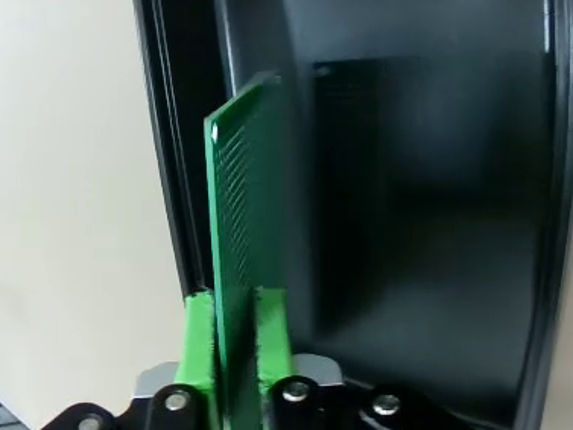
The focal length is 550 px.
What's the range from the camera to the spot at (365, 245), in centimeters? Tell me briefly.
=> The camera sees the spot at (365, 245) at a depth of 18.8cm.
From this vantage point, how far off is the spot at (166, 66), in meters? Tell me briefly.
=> Looking through the camera, the spot at (166, 66) is about 0.176m away.
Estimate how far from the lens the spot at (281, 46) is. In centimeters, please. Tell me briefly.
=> Looking through the camera, the spot at (281, 46) is about 17.8cm away.
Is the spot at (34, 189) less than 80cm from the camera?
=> Yes
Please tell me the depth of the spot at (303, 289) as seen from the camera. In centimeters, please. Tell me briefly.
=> The estimated depth of the spot at (303, 289) from the camera is 21.2cm.
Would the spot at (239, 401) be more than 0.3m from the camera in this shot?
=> No
